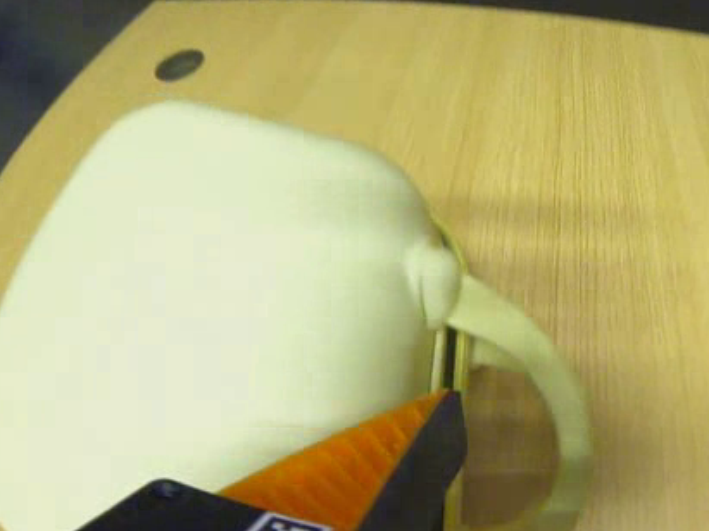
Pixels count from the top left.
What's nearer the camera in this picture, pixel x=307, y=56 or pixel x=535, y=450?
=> pixel x=535, y=450
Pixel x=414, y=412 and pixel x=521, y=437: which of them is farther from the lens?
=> pixel x=521, y=437
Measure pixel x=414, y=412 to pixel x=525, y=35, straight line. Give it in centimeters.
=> 52.1
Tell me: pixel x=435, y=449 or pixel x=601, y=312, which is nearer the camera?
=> pixel x=435, y=449
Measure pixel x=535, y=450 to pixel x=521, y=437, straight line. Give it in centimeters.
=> 1.3
